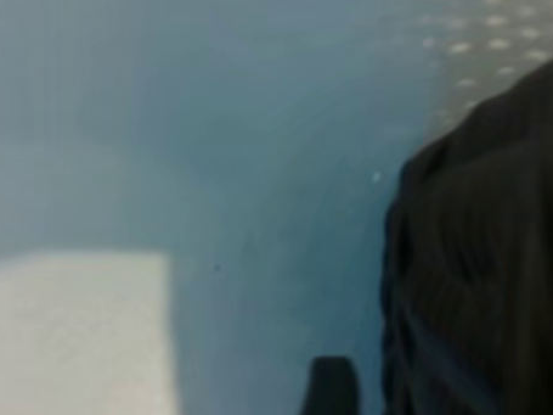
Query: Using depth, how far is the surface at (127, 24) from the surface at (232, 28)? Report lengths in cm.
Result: 2.9 cm.
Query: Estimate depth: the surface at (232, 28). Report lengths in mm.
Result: 175 mm.
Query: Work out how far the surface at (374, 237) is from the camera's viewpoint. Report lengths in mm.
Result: 193 mm.
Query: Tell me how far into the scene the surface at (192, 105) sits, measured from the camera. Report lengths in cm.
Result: 17.7 cm.
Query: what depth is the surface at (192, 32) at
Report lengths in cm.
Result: 17.3 cm.
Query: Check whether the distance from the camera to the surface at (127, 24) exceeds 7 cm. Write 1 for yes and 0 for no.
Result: 1
